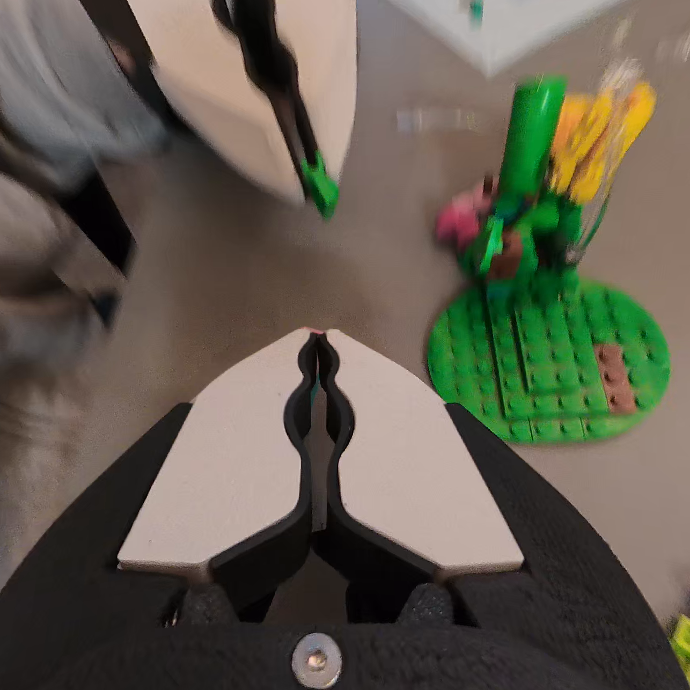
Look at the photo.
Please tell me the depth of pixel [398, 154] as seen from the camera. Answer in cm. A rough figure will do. 22
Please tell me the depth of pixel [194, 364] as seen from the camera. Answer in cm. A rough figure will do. 19
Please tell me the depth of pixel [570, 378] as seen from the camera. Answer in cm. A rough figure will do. 15
